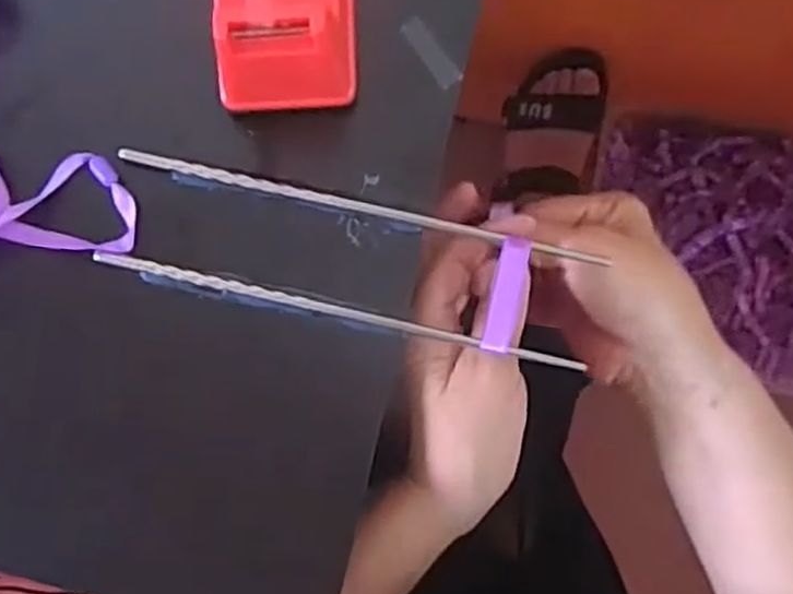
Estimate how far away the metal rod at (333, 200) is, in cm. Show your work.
Edges: (116, 154), (608, 261)
Physical span ~ 22.7 cm
Span in the image = sqrt((608 - 116)**2 + (261 - 154)**2) = 504 px
Focal length ~ 810 px
Distance from the camera = focal length * physical span / span in the image = 810 * 22.7 / 504 = 36.5 cm
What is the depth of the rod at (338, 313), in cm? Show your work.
Edges: (93, 258), (583, 366)
Physical span ~ 22.6 cm
Span in the image = sqrt((583 - 93)**2 + (366 - 258)**2) = 502 px
Distance from the camera = focal length * physical span / span in the image = 810 * 22.6 / 502 = 36.5 cm
